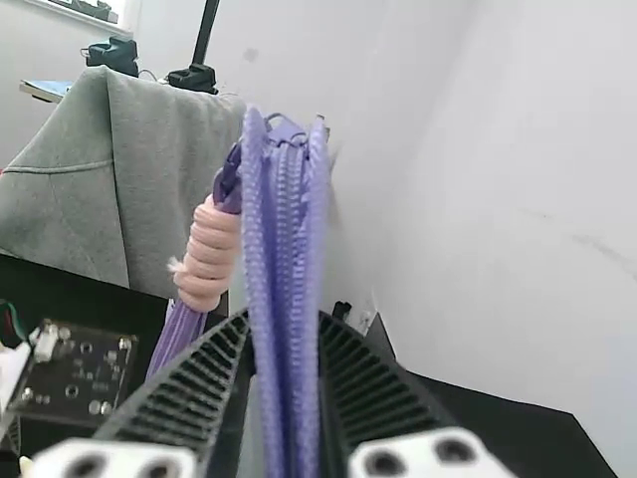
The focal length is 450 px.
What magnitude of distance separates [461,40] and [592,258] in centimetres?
87.3

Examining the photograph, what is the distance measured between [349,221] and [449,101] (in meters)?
0.544

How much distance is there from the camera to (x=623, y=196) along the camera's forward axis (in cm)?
61.8

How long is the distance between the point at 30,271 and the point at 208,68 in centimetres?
69.3

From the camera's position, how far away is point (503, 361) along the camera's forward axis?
763mm

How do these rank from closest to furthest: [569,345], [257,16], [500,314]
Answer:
[569,345] → [500,314] → [257,16]

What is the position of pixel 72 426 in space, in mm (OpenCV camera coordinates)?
(-190, 152, 355)

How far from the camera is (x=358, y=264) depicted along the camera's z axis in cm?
157.4

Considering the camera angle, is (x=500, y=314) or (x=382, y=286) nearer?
(x=500, y=314)

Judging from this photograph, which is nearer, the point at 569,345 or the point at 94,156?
the point at 94,156

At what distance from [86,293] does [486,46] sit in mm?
1081

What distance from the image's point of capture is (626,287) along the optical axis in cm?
57.8

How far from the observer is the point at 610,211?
24.96 inches

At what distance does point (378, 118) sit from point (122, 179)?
43.54 inches

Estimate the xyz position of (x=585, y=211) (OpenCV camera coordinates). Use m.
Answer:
(0.411, -0.034, 0.680)

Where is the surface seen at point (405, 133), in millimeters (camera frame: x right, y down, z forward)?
(297, -320, 1440)

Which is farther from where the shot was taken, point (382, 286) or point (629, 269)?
point (382, 286)

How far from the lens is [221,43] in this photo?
1622mm

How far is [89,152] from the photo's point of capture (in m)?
0.514

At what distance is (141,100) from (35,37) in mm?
1686

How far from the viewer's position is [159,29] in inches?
67.45

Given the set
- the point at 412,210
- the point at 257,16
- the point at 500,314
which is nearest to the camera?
the point at 500,314

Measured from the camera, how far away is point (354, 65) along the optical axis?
1560mm
